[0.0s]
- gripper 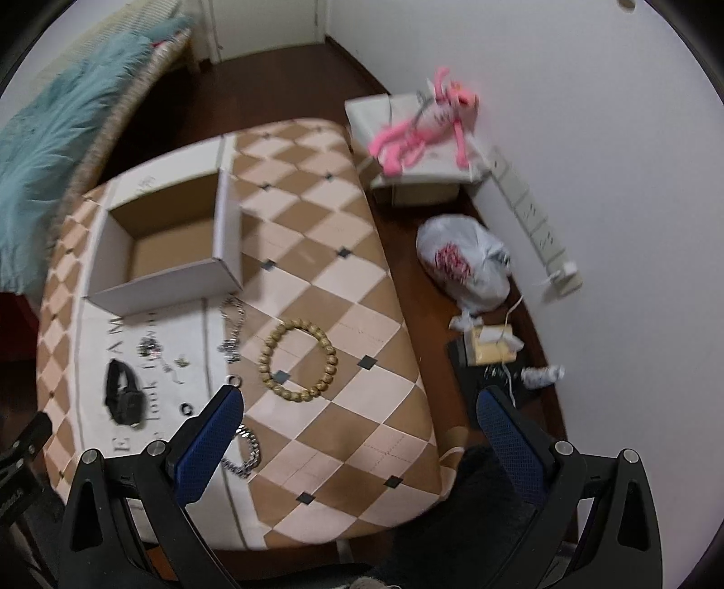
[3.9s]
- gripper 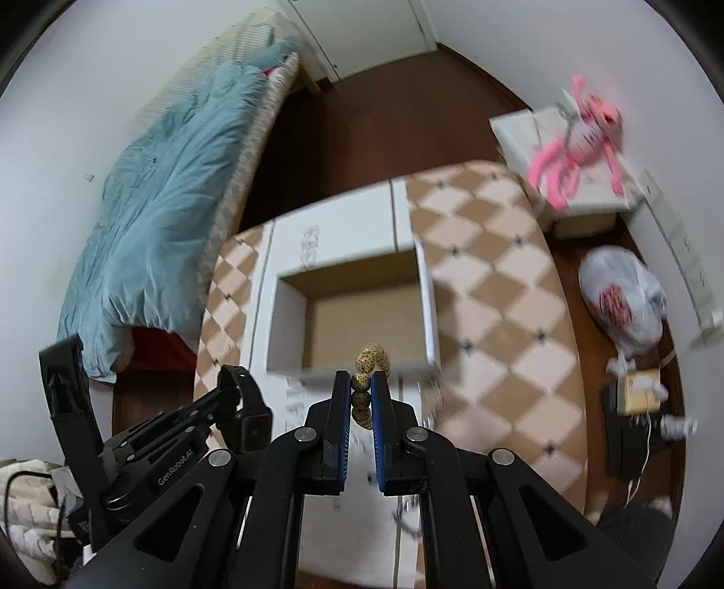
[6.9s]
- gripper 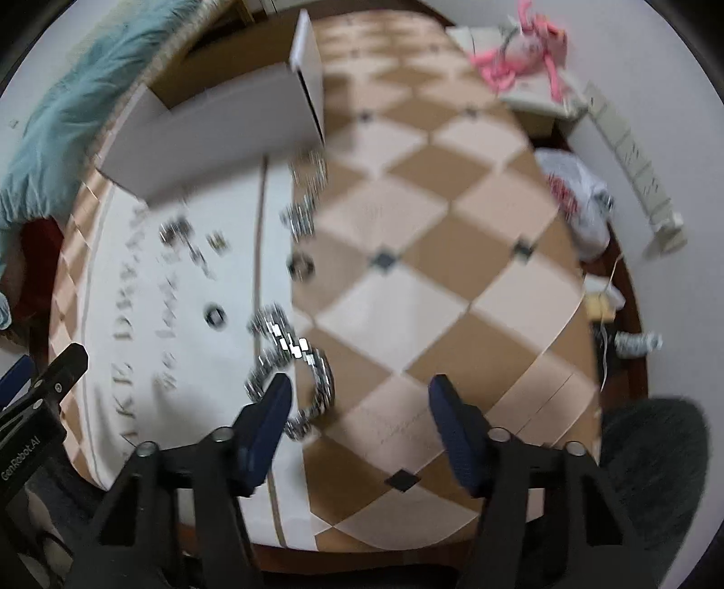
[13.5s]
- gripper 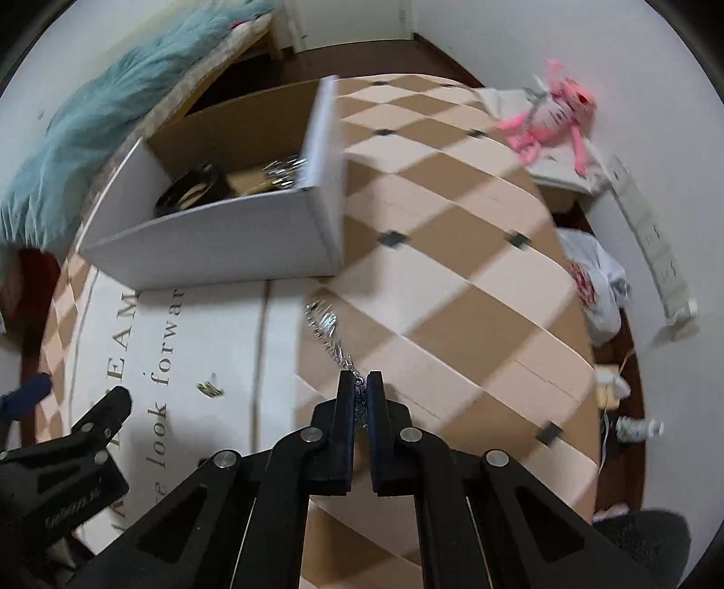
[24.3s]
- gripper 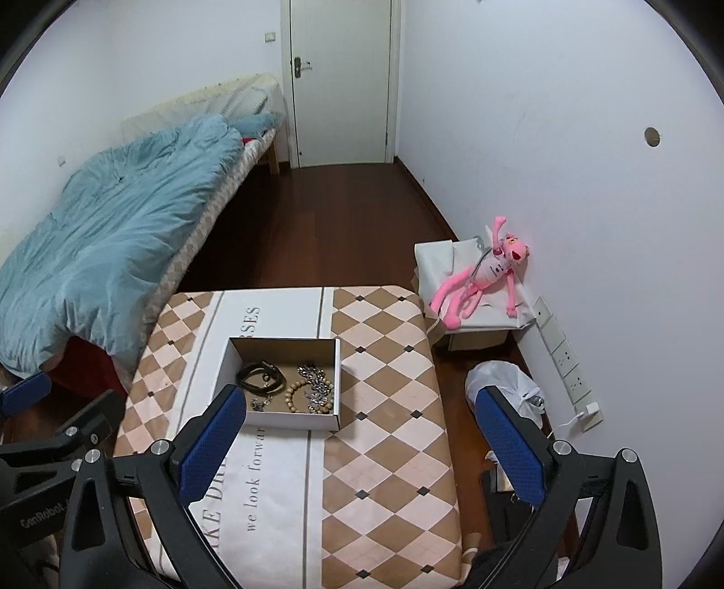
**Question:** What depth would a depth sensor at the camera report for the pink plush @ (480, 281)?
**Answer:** 90.3 cm.

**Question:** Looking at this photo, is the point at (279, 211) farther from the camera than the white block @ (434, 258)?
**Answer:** Yes.

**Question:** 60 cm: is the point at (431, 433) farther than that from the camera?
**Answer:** No.

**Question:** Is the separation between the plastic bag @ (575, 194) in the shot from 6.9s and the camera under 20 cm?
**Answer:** No.

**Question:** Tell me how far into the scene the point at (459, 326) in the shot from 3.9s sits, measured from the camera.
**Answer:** 29.6 cm.

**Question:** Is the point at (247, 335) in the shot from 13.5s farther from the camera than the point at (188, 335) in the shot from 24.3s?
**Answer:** No.

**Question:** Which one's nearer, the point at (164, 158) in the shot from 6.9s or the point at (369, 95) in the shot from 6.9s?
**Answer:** The point at (164, 158) in the shot from 6.9s.

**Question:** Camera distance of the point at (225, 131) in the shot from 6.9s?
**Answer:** 14.2 cm.

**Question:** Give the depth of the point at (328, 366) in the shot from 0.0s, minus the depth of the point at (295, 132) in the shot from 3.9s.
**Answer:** -129.5 cm.

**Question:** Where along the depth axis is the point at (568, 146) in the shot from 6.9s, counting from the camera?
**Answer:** 53.3 cm.

